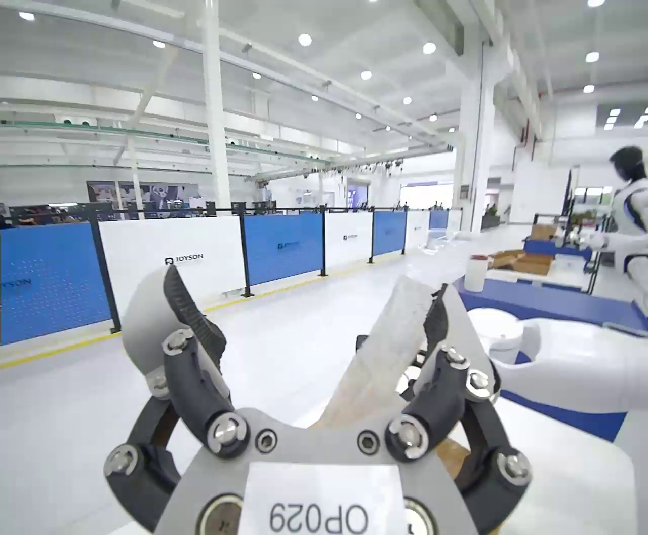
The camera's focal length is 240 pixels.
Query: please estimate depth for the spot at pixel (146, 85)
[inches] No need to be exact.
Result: It's 217 in away.
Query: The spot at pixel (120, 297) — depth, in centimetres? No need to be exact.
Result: Estimated at 235 cm.
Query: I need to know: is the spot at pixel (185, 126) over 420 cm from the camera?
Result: yes
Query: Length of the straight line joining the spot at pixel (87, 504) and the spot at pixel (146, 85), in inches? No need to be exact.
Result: roughly 309 in
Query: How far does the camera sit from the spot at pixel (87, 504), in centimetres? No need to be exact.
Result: About 86 cm.
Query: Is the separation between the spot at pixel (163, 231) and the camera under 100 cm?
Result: no
